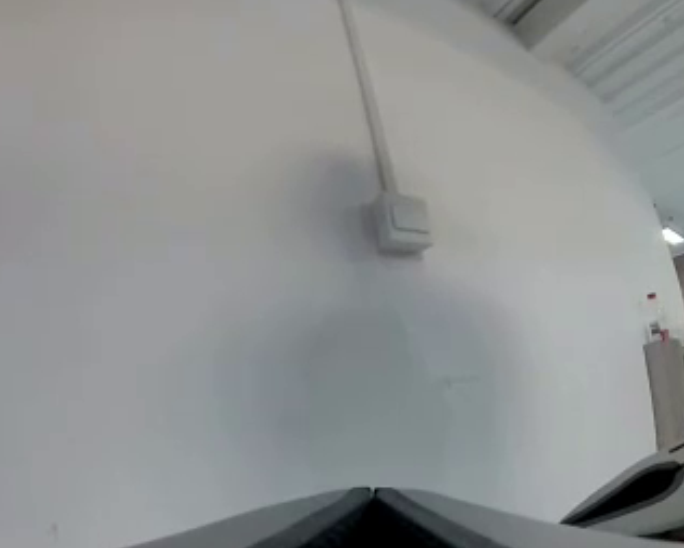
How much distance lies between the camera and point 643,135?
1.971 metres

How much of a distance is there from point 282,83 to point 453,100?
445mm

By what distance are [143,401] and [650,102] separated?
3.074 m

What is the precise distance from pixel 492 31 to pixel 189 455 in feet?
5.459

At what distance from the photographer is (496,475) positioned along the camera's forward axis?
18.06 inches

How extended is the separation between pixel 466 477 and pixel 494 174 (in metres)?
0.663

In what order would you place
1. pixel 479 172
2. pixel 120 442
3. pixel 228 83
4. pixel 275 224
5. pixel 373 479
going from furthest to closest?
pixel 479 172 → pixel 228 83 → pixel 275 224 → pixel 373 479 → pixel 120 442

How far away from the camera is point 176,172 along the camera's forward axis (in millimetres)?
436

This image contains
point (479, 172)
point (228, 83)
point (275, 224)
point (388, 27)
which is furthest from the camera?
point (388, 27)

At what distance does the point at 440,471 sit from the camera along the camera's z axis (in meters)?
0.425

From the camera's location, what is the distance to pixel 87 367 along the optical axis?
0.317 m

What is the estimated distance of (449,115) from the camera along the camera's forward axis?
73.5 centimetres

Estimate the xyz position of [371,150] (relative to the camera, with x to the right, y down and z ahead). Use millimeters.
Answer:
(50, -226, 589)

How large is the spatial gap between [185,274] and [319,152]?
0.290 meters

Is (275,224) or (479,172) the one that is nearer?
(275,224)

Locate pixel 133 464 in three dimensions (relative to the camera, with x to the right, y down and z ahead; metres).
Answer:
(-0.239, 0.202, 0.298)

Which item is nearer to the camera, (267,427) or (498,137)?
(267,427)

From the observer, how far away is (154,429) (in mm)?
321

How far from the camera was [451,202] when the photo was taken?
0.627 m

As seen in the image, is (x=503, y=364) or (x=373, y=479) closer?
(x=373, y=479)

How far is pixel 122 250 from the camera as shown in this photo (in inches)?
14.79

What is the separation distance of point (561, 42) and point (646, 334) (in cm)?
136.9

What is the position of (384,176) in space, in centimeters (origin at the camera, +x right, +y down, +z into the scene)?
(7.2, -17.3, 57.2)
